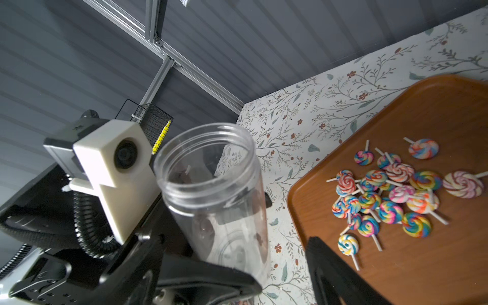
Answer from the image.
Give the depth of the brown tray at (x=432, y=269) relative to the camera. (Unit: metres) 0.182
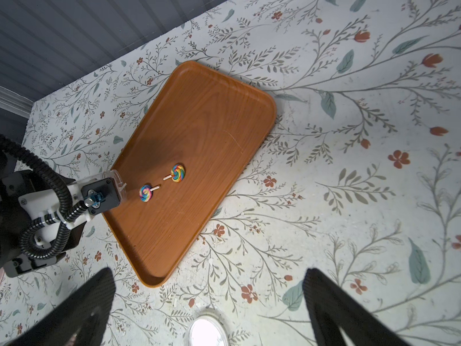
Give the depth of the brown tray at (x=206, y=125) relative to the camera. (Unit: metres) 0.307
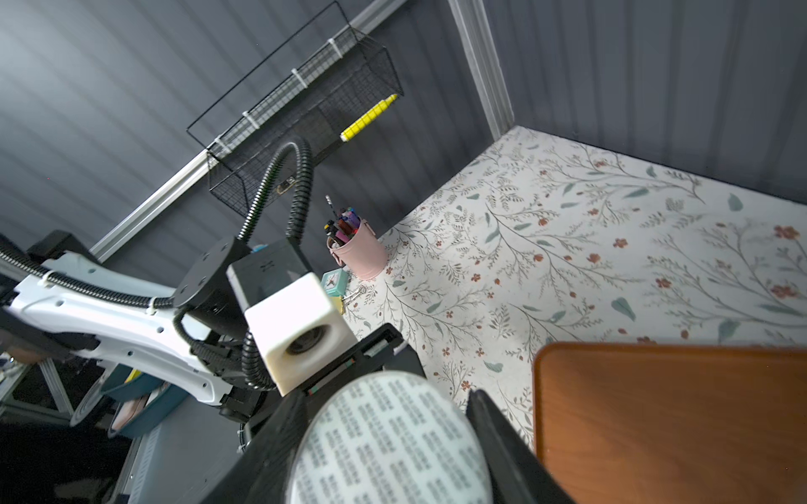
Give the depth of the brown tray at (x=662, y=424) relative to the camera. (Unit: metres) 0.279
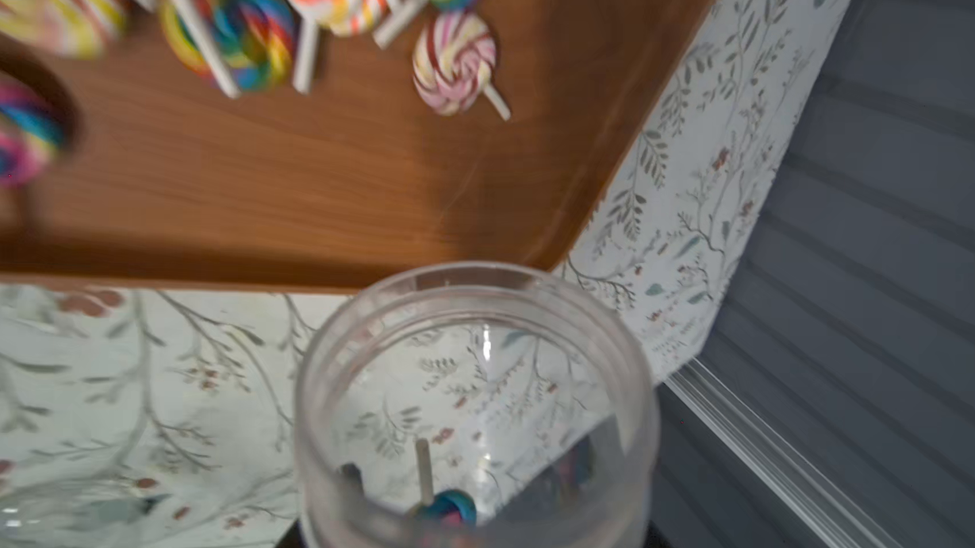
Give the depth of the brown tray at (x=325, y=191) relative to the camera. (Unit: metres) 0.126
